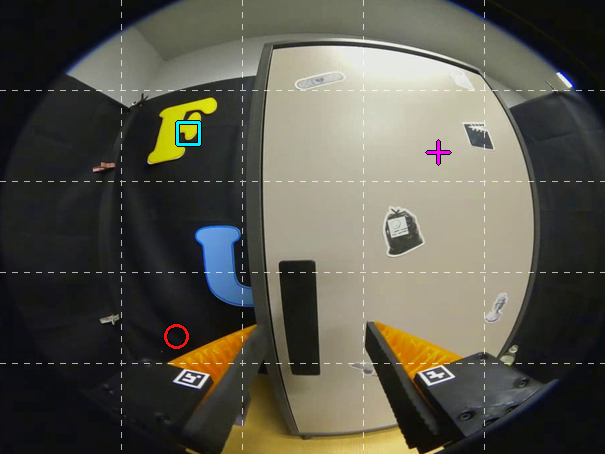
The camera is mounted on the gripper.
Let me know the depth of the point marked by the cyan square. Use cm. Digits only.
62.9
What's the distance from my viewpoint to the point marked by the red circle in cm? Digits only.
59.9
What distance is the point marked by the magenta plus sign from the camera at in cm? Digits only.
18.0
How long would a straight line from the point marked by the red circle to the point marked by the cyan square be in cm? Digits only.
83.1
